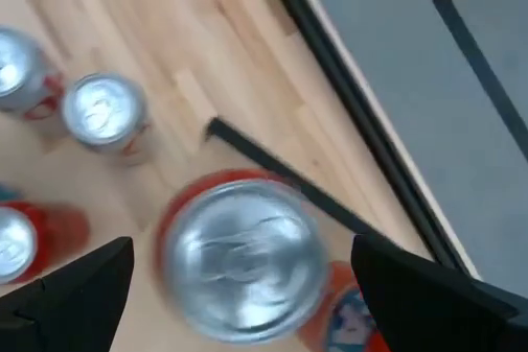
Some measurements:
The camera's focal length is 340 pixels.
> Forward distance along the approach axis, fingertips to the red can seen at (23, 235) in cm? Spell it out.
Twelve centimetres
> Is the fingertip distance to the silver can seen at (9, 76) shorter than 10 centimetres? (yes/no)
No
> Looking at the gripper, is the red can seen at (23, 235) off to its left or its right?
Left
